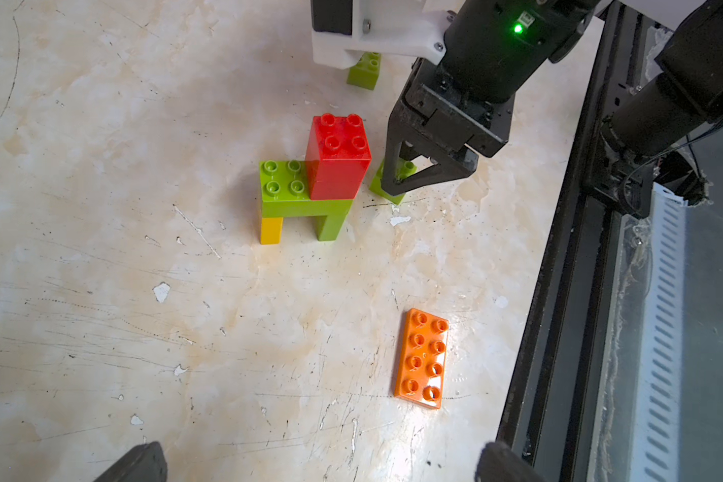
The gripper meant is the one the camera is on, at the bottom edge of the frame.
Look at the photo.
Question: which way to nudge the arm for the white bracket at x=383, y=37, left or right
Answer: Right

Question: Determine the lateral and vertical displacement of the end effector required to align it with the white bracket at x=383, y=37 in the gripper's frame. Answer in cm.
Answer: 4.4 centimeters right, then 11.5 centimeters up

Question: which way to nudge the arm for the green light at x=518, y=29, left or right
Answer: Right

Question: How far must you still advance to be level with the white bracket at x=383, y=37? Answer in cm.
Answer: About 19.2 centimeters

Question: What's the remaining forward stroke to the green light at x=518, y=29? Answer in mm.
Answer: About 153 millimeters

